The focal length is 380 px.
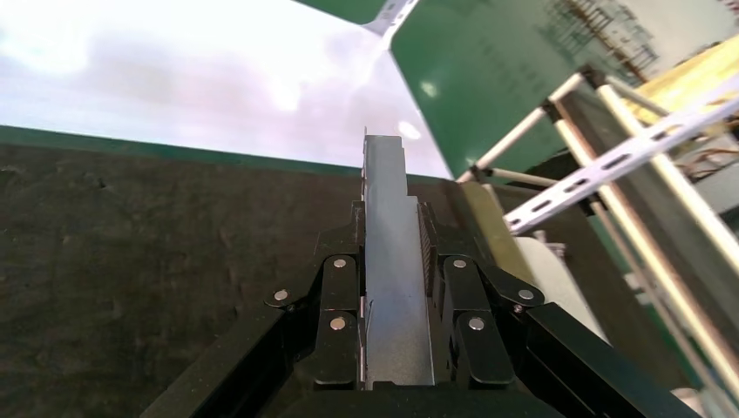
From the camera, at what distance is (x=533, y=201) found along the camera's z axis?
1.613ft

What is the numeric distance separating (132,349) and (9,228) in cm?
7.7

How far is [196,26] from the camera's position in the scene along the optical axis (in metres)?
0.46

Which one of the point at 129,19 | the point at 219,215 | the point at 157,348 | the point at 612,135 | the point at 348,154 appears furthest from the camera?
the point at 612,135

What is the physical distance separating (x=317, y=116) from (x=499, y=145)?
73.2 centimetres

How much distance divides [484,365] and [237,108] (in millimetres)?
436

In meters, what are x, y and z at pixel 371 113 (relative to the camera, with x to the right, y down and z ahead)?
(0.002, -0.158, 0.598)

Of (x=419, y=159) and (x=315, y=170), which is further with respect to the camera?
(x=419, y=159)

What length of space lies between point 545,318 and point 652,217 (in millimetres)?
839

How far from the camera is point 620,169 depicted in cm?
41.0

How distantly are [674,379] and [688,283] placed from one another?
800 mm

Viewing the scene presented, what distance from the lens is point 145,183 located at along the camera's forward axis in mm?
210

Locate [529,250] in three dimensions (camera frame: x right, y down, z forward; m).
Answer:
(0.188, 0.044, 0.448)

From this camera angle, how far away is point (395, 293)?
141 mm

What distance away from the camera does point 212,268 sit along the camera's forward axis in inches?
8.00

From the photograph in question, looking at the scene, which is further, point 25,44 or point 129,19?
point 129,19

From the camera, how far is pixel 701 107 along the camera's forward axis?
35.6 centimetres

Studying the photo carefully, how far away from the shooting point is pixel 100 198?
0.19 metres

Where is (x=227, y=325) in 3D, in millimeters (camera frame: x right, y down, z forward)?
(-72, 56, 191)

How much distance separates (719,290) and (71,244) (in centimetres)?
91.5

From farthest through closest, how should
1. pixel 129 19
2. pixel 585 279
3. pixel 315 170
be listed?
pixel 585 279
pixel 129 19
pixel 315 170

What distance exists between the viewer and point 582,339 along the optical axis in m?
0.09
